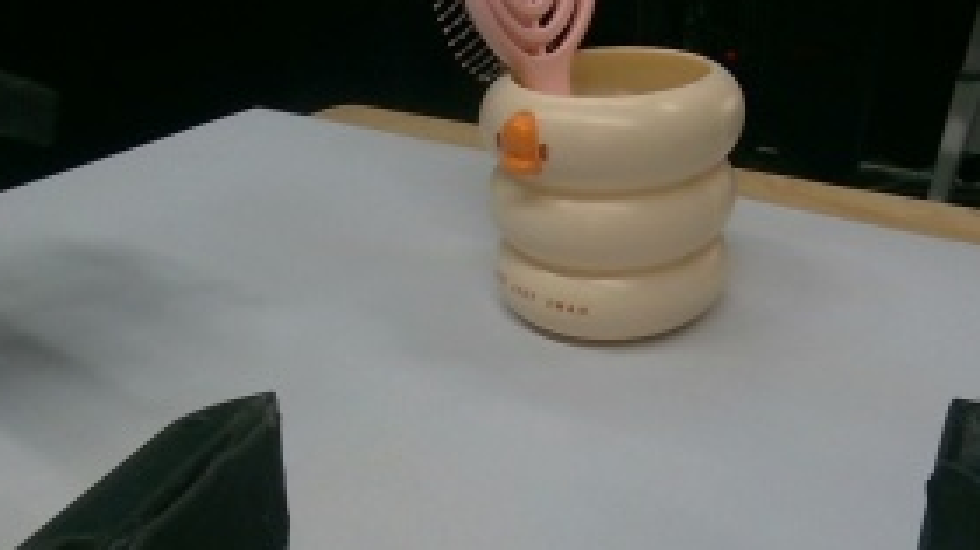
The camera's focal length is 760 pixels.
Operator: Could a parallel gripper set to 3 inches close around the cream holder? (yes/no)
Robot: No
